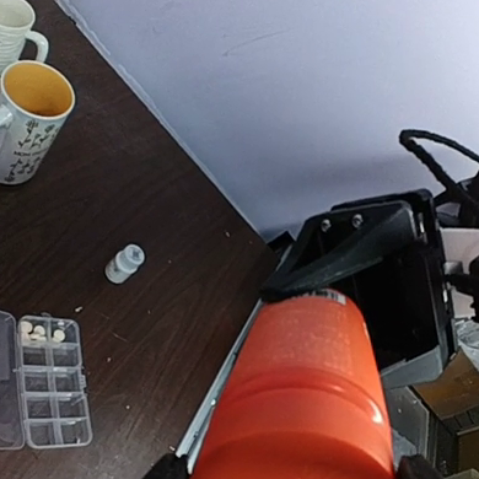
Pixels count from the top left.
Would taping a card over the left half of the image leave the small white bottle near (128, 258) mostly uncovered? no
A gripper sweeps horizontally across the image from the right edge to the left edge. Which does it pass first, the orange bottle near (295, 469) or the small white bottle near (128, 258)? the orange bottle
